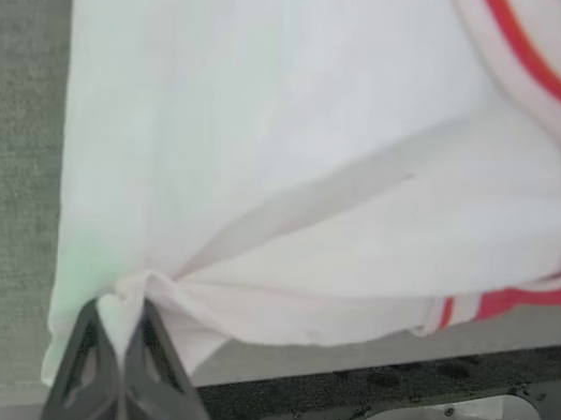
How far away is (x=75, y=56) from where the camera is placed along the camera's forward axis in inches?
3.86

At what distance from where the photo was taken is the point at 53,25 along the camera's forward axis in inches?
3.76

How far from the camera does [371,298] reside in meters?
0.14

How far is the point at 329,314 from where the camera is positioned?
0.456ft
